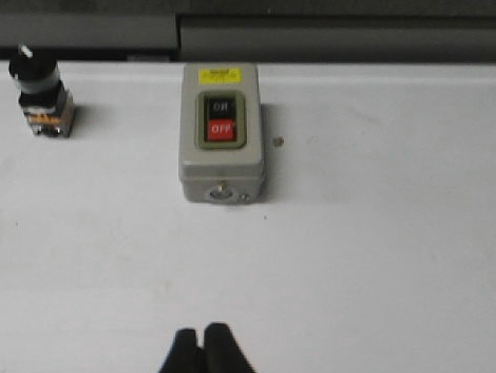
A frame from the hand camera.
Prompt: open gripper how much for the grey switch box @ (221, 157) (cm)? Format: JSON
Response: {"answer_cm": 5.6}

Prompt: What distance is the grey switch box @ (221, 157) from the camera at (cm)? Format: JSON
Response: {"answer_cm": 35.1}

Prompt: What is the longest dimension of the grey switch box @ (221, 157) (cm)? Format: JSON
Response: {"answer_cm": 10.5}

